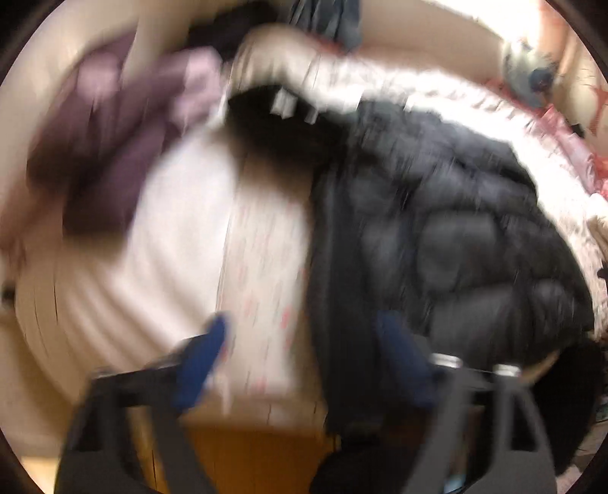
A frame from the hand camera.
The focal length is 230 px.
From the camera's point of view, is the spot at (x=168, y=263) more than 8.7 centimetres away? Yes
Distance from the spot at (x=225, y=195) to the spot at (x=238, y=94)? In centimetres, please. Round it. 17 centimetres
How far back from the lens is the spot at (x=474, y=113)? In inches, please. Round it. 23 inches
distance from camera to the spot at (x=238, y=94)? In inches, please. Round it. 11 inches
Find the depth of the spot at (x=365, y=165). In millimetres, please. 316 millimetres
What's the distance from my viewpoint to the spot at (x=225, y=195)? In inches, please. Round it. 11 inches
